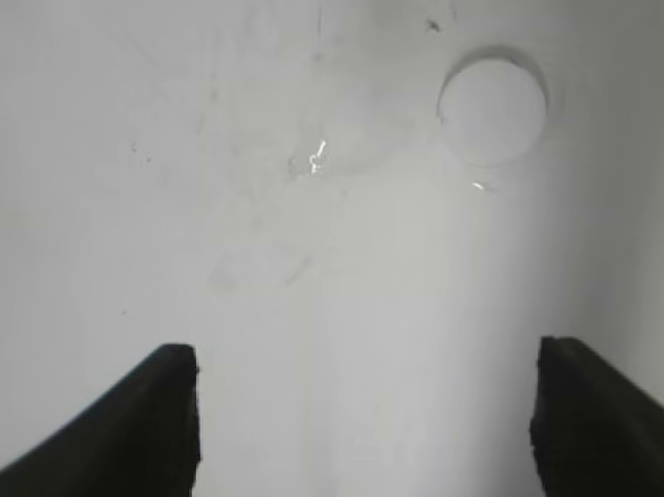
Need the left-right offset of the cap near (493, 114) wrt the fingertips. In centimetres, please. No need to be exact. 5 cm to the right
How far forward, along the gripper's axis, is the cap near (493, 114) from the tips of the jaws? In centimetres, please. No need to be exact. ~15 cm
